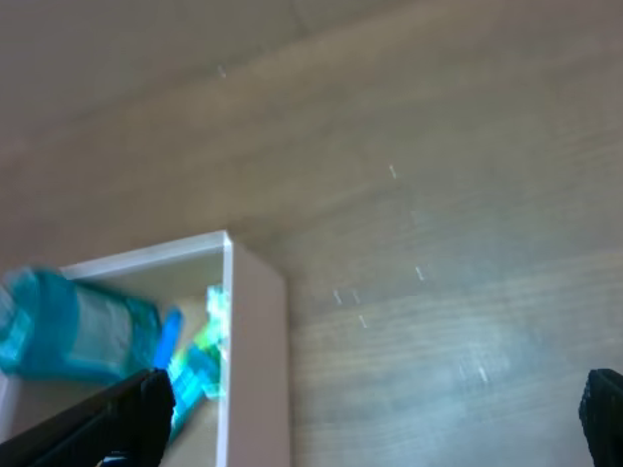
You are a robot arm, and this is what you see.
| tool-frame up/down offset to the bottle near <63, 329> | Down 121 mm |
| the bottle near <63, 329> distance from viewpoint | 312 mm |
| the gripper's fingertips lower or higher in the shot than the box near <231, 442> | Higher |
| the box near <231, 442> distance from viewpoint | 261 mm |
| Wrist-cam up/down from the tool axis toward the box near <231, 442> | Down |
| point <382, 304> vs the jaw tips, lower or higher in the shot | Higher |
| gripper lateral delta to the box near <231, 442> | Left 85 mm |
